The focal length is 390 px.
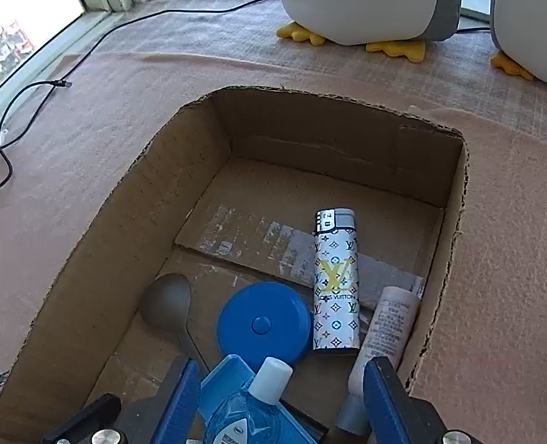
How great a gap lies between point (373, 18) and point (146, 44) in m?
0.291

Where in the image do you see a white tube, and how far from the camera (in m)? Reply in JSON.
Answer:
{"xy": [388, 332], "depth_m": 0.166}

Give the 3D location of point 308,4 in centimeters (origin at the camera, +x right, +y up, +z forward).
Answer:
(3.1, 20.9, 32.6)

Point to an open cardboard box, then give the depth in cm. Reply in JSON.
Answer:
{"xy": [79, 269], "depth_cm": 18.8}

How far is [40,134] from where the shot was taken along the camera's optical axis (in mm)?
389

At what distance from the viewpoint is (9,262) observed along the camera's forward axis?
0.287 m

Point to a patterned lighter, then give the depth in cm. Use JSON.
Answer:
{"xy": [335, 301], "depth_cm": 18.6}

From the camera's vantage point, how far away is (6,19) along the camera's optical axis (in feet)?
1.409

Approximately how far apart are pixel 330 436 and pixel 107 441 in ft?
0.416

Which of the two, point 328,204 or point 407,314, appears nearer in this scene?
point 407,314

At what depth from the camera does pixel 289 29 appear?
0.368 metres

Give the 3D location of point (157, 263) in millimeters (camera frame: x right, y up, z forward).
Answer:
(-74, -25, 237)

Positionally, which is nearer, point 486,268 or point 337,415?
point 337,415

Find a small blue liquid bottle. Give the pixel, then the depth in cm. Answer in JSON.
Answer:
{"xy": [241, 432], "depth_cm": 14.1}

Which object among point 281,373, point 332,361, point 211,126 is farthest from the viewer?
point 211,126

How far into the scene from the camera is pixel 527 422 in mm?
146

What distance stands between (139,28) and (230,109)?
360 mm

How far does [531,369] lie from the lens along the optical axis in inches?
6.32

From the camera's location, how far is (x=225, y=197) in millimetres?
255

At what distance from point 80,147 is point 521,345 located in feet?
1.300

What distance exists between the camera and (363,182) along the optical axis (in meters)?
0.237
